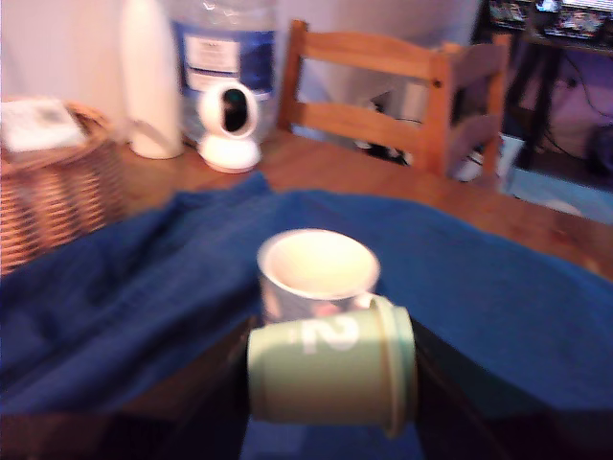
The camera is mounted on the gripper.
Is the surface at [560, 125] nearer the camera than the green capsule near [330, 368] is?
no
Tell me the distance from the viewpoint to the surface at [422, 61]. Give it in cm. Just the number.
69.5
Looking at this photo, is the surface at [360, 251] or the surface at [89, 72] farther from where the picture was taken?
surface at [89, 72]
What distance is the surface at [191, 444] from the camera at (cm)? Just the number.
7.8
